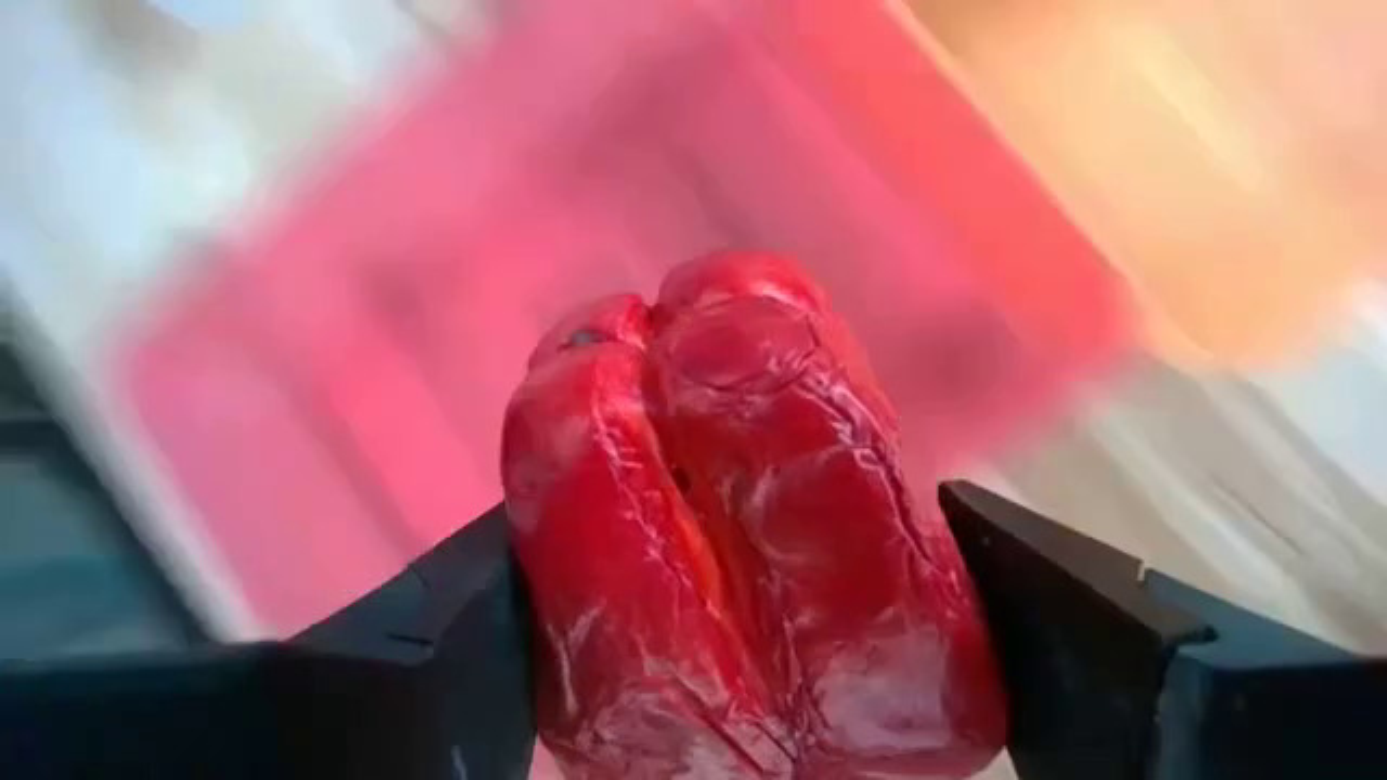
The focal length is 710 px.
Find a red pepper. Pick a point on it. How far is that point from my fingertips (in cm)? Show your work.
Where the fingertips would meet: pixel (776, 511), depth: about 10.9 cm
Red pepper: pixel (763, 631), depth: about 7.4 cm
Forward = object depth - fingertip depth = 7.4 - 10.9 = -3.5 cm
Right of the fingertips: about -0.5 cm
Down from the fingertips: about 0.7 cm
Straight-line distance = sqrt(forward^2 + right^2 + down^2) = sqrt((-3.5)^2 + (-0.5)^2 + 0.7^2) = 3.6 cm
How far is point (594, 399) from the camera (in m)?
0.077
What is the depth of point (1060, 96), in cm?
23.9
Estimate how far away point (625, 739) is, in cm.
7.3
